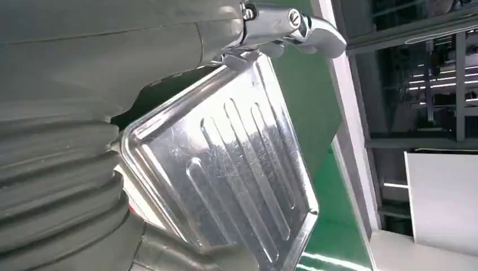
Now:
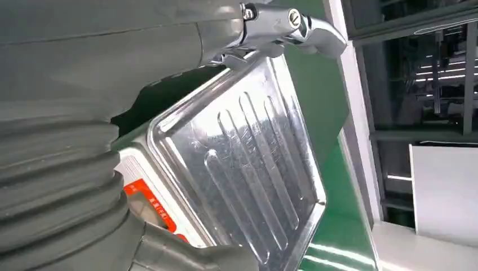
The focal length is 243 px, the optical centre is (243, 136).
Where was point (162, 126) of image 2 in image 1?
[138, 133]
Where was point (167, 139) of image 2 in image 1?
[143, 147]
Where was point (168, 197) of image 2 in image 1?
[145, 206]
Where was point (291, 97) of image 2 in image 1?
[279, 104]
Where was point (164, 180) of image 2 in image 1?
[140, 189]
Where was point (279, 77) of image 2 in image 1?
[266, 83]
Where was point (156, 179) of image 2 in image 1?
[133, 189]
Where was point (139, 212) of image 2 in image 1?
hidden
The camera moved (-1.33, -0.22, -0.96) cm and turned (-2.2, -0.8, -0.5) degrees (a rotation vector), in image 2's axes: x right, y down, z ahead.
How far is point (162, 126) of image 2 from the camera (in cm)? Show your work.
Match in image 1: (138, 133)
Lens distortion: small
Corrected for the turn = (138, 133) rotated by (2.2, 0.8, 0.5) degrees = (142, 123)
Disparity in x = 142 - 162 = -20 px
Pixels from centre = 142 - 243 = -101 px
Depth = (focal length * move right - pixels from centre * move ahead) / disparity = (243 * (-1.33) - (-101) * (-0.96)) / (-20) = (-323.19 - 96.96) / (-20) = -420.15 / (-20) = 21.0 cm
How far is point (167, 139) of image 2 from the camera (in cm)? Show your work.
Match in image 1: (143, 147)
Lens distortion: small
Corrected for the turn = (143, 147) rotated by (2.2, 0.8, 0.5) degrees = (147, 137)
Disparity in x = 147 - 167 = -20 px
Pixels from centre = 147 - 243 = -96 px
Depth = (focal length * move right - pixels from centre * move ahead) / disparity = (243 * (-1.33) - (-96) * (-0.96)) / (-20) = (-323.19 - 92.16) / (-20) = -415.35 / (-20) = 20.8 cm
